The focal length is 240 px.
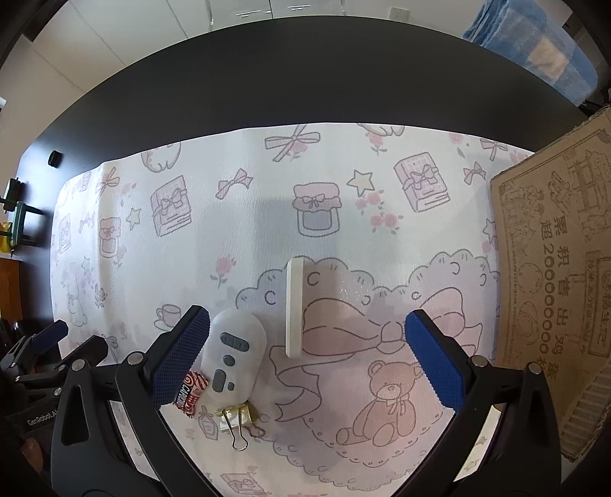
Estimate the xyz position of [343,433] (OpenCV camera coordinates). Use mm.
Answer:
(25, 137, 124)

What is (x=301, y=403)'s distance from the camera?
0.13m

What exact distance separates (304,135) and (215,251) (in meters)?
0.10

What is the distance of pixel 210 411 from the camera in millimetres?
123

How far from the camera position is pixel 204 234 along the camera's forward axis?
0.484 ft

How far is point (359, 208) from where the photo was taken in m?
0.15

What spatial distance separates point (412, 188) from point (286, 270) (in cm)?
10.3

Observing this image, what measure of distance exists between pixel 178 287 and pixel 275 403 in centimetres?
10.6

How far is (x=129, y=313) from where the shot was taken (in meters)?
0.14

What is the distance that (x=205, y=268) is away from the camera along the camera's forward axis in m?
0.14

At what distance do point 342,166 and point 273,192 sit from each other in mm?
50

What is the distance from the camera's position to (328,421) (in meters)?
0.12

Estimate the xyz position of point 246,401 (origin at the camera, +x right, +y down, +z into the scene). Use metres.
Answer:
(-0.043, 0.109, 0.128)

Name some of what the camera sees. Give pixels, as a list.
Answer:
- counter [305, 77]

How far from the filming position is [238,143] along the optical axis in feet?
0.51
